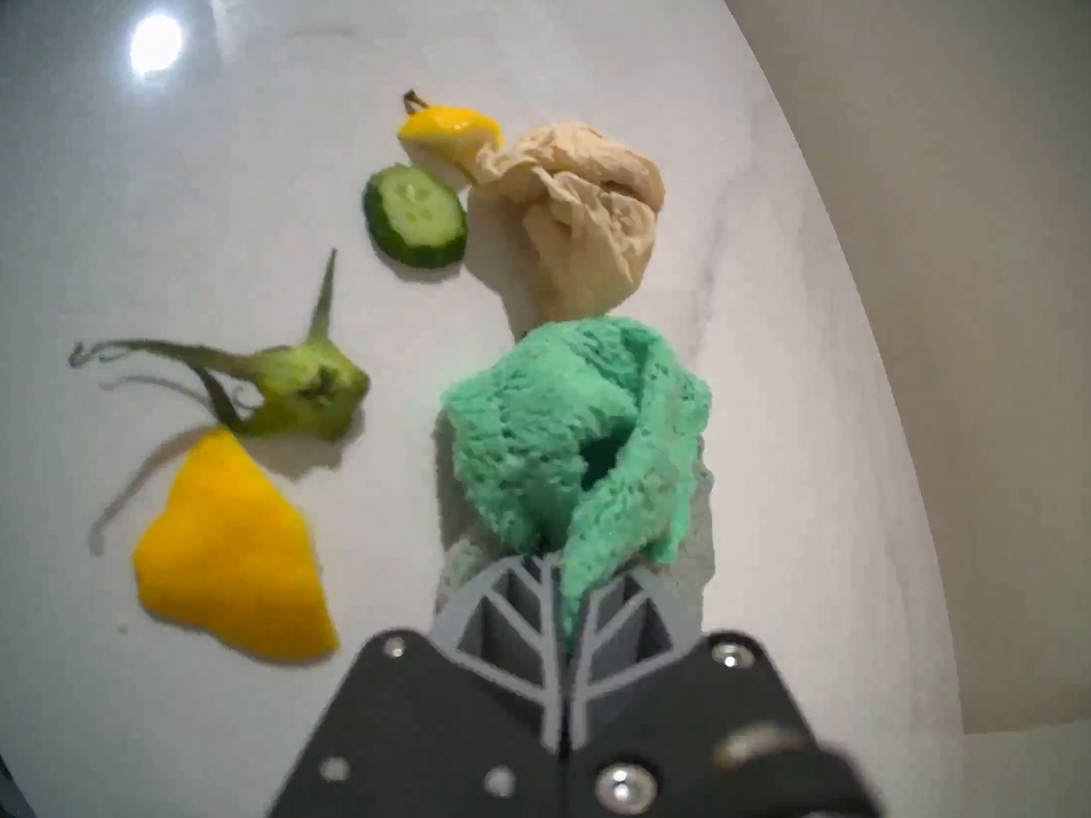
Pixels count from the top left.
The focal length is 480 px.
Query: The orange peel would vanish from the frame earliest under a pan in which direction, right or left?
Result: right
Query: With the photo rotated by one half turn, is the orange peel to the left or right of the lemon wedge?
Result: right
